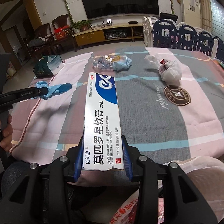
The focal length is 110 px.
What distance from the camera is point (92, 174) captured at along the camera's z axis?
6.38 inches

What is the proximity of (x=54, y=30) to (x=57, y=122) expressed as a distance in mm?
2965

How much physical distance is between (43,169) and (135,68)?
1.190 feet

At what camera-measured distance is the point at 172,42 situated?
108.2 cm

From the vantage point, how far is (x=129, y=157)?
0.08 metres

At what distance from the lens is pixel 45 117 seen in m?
0.26

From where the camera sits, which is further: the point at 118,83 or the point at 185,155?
the point at 118,83

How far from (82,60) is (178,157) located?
0.51 metres

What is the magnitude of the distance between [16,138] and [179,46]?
186.7 cm

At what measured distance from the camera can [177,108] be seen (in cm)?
21.7

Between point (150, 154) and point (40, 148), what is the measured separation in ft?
0.78

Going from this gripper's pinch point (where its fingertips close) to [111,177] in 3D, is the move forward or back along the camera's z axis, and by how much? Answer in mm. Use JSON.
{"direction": "forward", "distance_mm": 28}

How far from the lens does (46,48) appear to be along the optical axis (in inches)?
71.31

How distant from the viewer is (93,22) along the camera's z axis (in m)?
1.79

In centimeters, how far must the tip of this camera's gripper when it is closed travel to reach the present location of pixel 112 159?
3.8

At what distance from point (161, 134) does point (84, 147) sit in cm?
15.6

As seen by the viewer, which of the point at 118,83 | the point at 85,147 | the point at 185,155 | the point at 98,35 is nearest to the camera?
the point at 85,147

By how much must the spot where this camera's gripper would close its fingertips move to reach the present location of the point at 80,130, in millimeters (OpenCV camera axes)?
(-58, 5, 90)

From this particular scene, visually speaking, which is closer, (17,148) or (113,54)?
(17,148)

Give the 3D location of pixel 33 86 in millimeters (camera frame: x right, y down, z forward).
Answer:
(-375, -126, 397)

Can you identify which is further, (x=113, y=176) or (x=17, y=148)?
(x=17, y=148)

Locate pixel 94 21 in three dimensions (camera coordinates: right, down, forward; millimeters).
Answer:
(-365, -2109, 1776)

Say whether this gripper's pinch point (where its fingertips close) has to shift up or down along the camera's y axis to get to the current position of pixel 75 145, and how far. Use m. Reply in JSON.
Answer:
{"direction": "down", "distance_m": 0.032}

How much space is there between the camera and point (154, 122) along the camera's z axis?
0.677 ft

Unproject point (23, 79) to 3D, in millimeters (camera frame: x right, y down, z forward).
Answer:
(-2234, -842, 1899)

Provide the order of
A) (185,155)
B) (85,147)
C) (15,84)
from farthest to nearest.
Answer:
(15,84) → (185,155) → (85,147)

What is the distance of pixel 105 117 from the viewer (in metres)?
0.11
